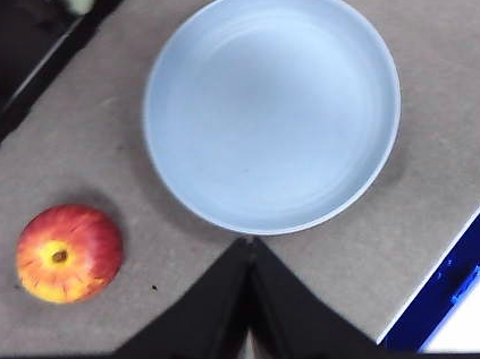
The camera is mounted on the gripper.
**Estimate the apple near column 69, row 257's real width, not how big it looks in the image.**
The apple near column 69, row 257 measures 7.5 centimeters across.

